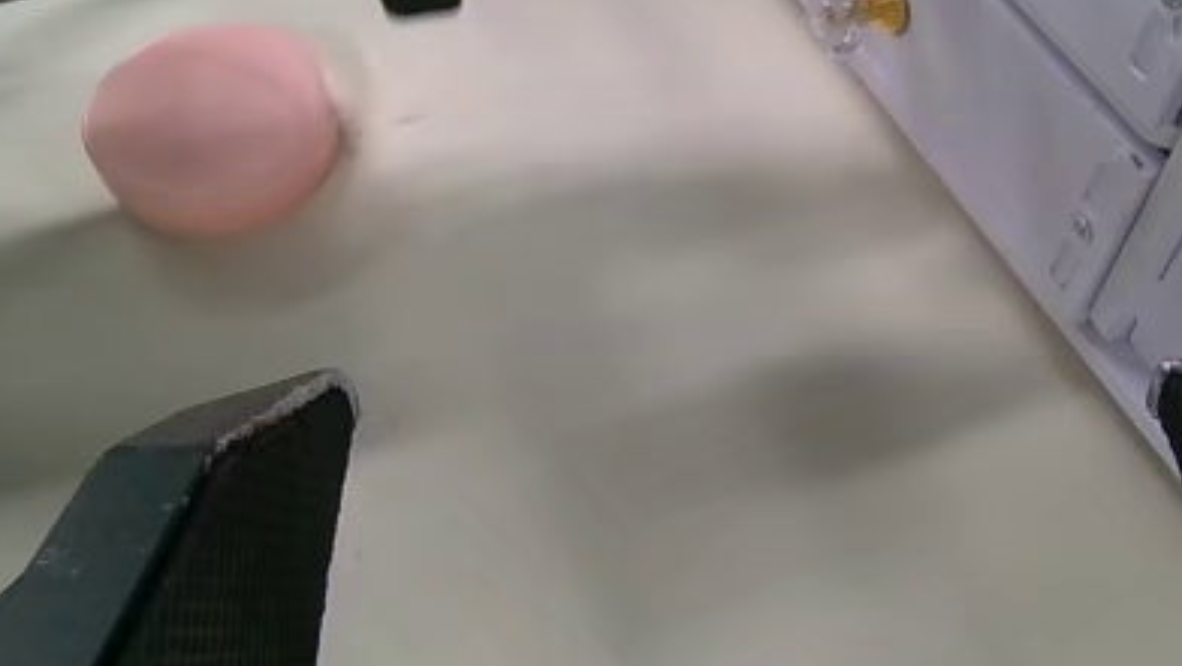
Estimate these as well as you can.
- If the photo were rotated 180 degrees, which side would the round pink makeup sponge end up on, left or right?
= right
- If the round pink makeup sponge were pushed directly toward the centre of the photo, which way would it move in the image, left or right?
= right
